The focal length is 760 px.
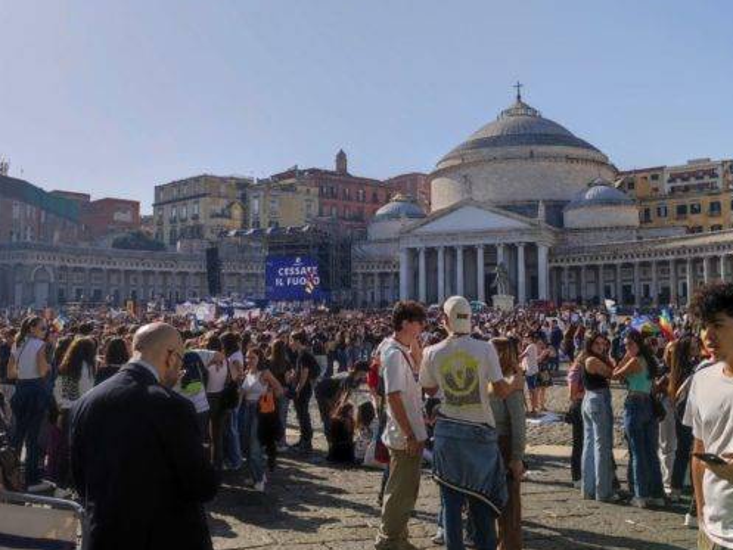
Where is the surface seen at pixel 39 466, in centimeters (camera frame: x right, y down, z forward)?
(-364, 213, 858)

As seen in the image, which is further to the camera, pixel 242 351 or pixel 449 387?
pixel 242 351

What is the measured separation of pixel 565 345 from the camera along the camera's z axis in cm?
2328

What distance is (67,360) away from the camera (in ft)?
26.8

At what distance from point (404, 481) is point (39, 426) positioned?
4725mm

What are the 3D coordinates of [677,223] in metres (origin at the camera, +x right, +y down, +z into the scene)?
(31.23, -5.18, 75.96)

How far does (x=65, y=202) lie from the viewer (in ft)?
255

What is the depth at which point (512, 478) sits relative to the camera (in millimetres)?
5757

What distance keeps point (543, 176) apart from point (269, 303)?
45.9 meters

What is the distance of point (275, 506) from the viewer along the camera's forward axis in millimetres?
7832

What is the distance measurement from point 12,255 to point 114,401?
2603 inches

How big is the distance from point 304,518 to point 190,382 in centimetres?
182

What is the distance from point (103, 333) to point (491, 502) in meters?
10.2

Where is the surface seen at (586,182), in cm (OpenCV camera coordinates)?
(2298, -971, 7935)

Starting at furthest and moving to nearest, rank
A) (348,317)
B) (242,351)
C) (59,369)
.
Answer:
(348,317), (242,351), (59,369)

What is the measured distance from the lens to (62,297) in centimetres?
6641

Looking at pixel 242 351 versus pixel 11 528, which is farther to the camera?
pixel 242 351

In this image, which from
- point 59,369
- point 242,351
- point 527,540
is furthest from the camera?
point 242,351

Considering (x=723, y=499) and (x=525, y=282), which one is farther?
(x=525, y=282)

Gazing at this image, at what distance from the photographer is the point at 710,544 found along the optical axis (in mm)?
3284

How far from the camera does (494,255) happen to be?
2773 inches

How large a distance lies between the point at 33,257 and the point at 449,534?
65035 mm

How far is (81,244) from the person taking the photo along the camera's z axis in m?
79.5
